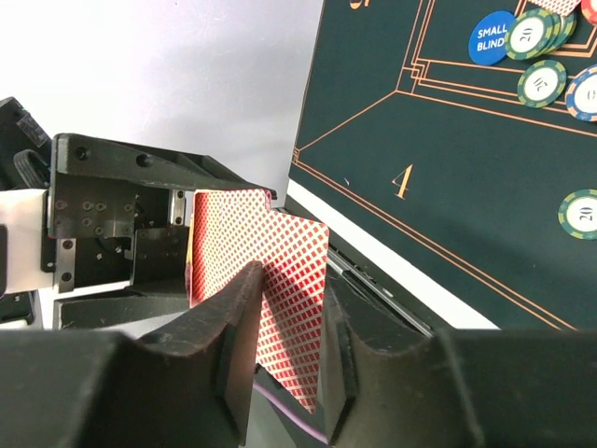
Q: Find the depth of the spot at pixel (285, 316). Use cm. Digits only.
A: 14.0
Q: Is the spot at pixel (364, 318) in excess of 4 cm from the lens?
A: Yes
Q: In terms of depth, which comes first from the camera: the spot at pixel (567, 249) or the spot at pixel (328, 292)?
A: spot at pixel (328, 292)
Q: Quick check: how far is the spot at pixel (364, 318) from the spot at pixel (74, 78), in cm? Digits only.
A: 58.9
